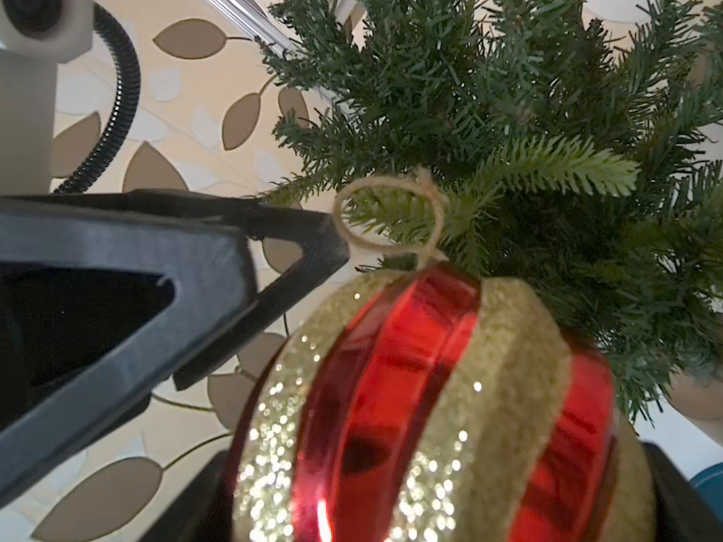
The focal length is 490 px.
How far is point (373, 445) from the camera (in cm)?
6.5
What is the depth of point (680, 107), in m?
0.245
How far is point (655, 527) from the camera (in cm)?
7.1
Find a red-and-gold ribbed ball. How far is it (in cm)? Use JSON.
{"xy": [442, 484], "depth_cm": 6.2}
